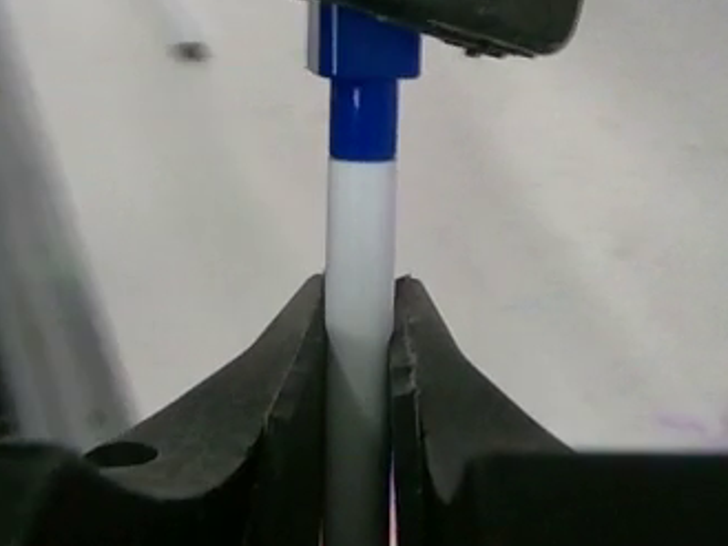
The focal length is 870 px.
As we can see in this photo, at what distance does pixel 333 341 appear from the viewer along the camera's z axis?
0.124 m

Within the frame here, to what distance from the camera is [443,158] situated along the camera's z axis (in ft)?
1.096

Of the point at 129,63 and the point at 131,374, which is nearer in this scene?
the point at 131,374

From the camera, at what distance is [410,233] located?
1.090ft

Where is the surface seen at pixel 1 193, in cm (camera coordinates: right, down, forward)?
(-17.7, -3.9, 42.7)

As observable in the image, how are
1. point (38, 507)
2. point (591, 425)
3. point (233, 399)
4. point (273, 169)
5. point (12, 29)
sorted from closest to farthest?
point (38, 507) → point (233, 399) → point (591, 425) → point (273, 169) → point (12, 29)

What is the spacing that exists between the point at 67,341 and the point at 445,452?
338mm

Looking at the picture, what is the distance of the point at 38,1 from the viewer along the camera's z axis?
0.451 meters

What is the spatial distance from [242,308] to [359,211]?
237mm

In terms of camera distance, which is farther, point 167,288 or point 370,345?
point 167,288

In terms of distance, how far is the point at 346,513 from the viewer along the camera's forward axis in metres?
0.123

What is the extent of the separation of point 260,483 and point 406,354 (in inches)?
1.55

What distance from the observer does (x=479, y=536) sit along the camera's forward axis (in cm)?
3.5

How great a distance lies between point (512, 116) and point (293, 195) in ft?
0.313

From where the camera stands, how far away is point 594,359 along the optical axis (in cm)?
29.4

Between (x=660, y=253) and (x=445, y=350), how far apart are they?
204 mm

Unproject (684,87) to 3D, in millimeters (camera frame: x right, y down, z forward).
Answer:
(115, -67, 302)

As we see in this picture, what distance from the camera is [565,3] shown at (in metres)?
0.111

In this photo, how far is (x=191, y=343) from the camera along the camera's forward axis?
360mm

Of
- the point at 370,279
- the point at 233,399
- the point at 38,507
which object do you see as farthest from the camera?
the point at 370,279

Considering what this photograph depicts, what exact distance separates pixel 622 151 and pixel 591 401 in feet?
0.293

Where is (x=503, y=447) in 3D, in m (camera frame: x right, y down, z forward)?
(0.013, 0.016, 0.080)

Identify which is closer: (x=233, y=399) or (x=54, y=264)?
(x=233, y=399)
